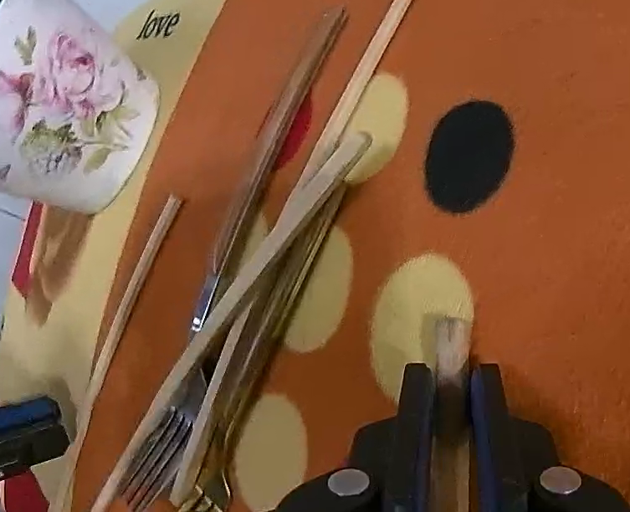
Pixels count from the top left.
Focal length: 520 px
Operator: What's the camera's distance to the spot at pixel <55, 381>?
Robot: Approximately 26.6 cm.
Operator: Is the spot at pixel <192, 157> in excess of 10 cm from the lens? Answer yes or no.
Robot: Yes.
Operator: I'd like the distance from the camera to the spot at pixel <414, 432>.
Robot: It's about 9.1 cm away.
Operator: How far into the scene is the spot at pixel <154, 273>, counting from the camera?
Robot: Roughly 22.4 cm from the viewpoint.
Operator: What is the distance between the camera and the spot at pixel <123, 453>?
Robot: About 19.6 cm from the camera.
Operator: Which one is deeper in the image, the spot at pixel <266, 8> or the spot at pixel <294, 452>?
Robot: I'd go with the spot at pixel <266, 8>.
